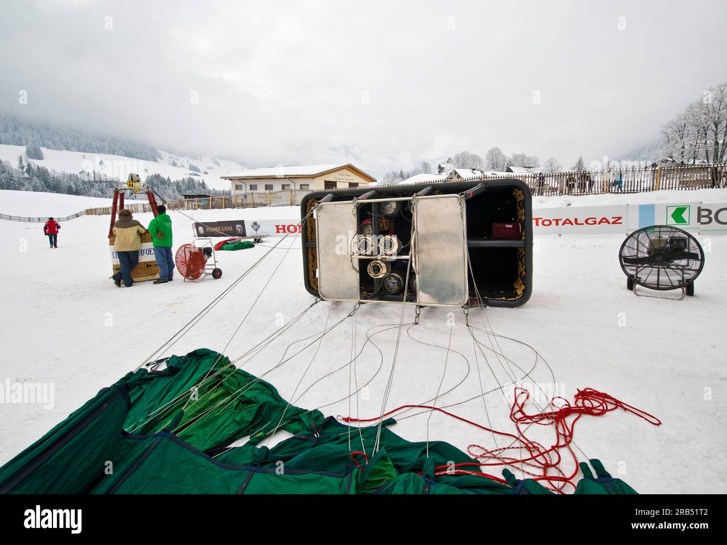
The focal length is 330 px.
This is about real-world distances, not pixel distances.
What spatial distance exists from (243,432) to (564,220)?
571 inches

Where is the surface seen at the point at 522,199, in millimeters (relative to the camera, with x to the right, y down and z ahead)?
(2558, -1187, 5322)

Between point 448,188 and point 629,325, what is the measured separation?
317cm

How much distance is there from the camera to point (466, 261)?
460cm

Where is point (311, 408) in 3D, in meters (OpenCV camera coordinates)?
(-0.49, 1.27, 3.11)

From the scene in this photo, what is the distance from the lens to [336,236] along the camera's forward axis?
5206 millimetres

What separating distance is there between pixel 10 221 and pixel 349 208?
5217 cm

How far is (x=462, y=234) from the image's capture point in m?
4.48

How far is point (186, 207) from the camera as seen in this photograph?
3583 centimetres

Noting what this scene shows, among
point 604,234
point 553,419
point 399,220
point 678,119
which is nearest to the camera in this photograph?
point 553,419

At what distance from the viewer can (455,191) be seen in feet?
17.6

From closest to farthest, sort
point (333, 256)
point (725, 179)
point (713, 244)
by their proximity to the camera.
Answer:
point (333, 256), point (713, 244), point (725, 179)

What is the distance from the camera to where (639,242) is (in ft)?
19.2

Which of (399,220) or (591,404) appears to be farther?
(399,220)

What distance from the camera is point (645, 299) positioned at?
5.68m

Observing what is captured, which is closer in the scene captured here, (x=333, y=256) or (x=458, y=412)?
(x=458, y=412)

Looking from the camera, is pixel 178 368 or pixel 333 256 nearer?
pixel 178 368

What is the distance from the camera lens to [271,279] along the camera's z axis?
349 inches

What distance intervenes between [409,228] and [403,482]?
5.11 m

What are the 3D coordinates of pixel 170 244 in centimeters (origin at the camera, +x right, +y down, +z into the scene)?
(-503, -74, 867)

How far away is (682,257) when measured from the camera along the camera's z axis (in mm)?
5481

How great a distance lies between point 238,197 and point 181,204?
915 cm

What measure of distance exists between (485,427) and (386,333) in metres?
2.20
